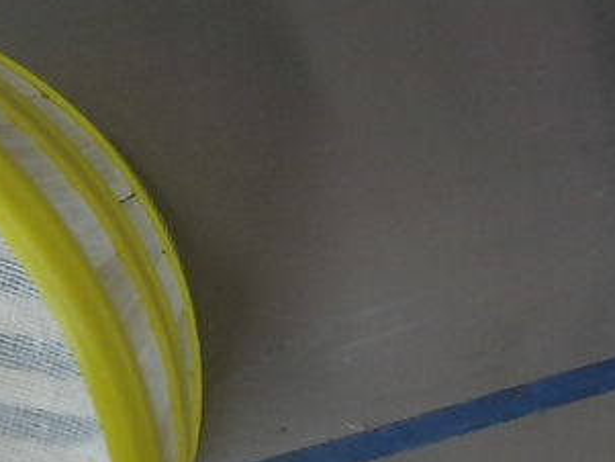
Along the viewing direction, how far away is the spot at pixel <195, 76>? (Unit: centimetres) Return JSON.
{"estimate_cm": 27.6}
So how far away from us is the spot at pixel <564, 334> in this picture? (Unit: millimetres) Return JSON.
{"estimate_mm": 291}
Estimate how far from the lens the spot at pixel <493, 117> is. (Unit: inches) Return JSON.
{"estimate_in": 11.1}
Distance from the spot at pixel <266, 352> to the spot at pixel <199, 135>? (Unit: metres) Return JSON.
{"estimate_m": 0.068}
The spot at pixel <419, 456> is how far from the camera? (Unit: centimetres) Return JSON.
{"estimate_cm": 29.2}
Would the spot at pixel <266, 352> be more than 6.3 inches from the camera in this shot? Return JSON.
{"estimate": true}
